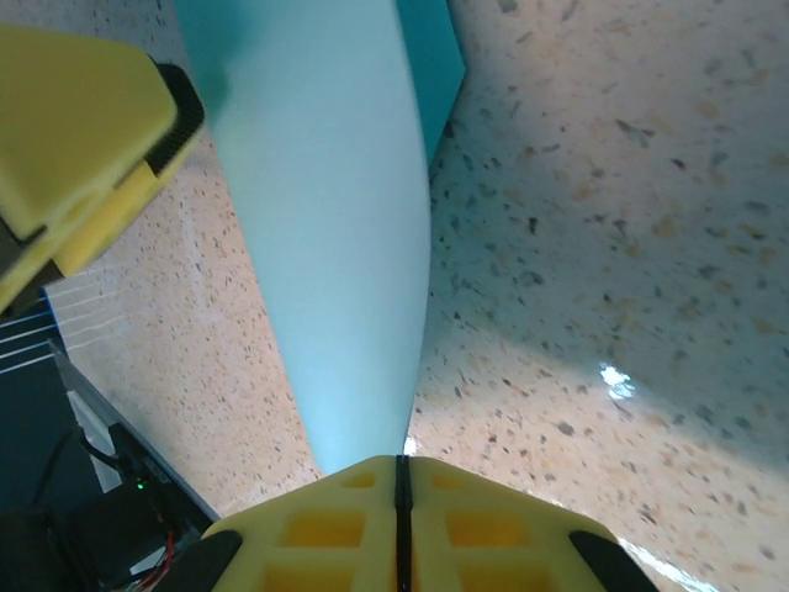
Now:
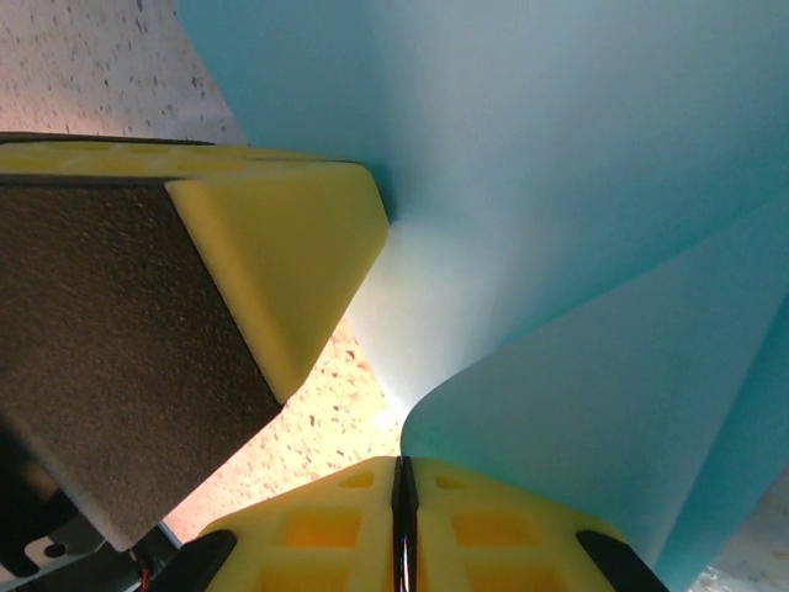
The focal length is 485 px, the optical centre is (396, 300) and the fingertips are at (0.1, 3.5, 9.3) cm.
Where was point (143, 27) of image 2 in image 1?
[162, 22]
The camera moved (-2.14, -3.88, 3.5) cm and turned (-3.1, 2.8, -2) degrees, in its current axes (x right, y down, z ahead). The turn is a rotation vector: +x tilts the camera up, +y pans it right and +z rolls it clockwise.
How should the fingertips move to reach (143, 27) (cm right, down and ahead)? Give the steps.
Match in image 1: (162, 22)
Lens distortion: small
Corrected for the turn = (162, 22) rotated by (3.1, -2.8, 2) degrees = (134, -31)
Shift in y = -31 - 27 = -58 px
Pixels from centre = -31 - 300 = -331 px
Depth = (focal length * move down - pixels from centre * move ahead) / shift = (485 * (-3.88) - (-331) * 3.5) / (-58) = (-1881.8 - (-1158.5)) / (-58) = -723.3 / (-58) = 12.5 cm
Right of the camera ≈ -6.7 cm
Down from the camera ≈ -7.2 cm
From the fingertips = (right, down, depth) - fingertips = (-6.7, -7.2, 12.5) - (0.1, 3.5, 9.3) = (-6.8, -10.7, 3.2) cm
Between the fingers? no
